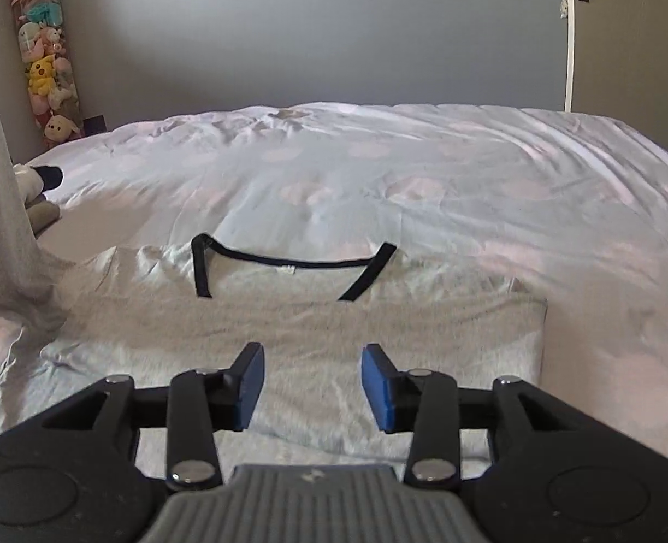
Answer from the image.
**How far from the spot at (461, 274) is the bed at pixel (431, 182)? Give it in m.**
0.227

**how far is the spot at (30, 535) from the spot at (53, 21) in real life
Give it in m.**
2.314

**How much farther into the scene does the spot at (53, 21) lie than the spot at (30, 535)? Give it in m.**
1.366

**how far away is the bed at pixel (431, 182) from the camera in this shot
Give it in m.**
0.543

